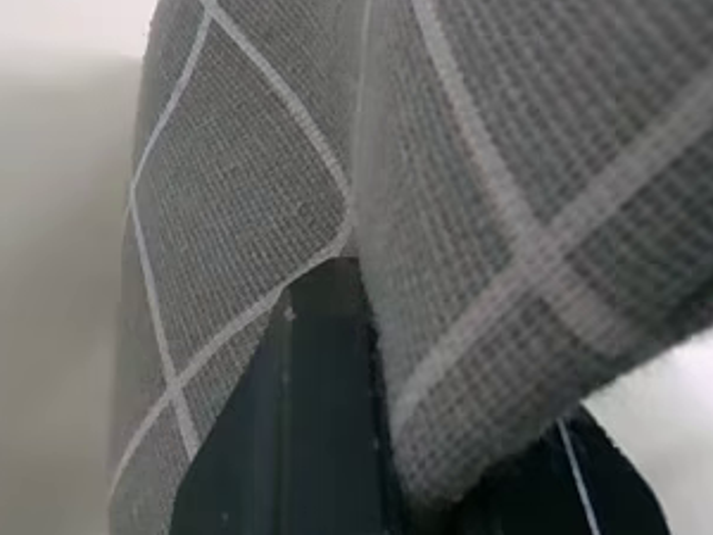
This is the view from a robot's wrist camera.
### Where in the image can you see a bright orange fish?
I can't see the bright orange fish here.

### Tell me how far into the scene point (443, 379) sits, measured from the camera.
approximately 0.06 m

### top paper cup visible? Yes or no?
no

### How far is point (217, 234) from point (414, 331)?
approximately 0.06 m

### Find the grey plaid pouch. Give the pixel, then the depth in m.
(502, 82), 0.06 m

